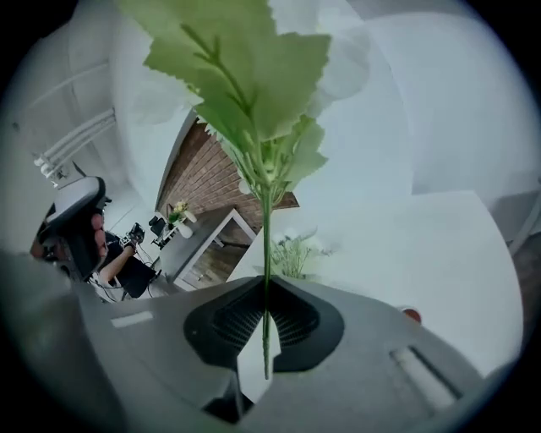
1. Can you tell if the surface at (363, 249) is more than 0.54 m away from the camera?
no
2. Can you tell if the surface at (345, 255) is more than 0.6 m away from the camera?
no
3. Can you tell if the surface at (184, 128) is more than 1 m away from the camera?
no
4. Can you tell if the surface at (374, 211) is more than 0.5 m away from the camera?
no
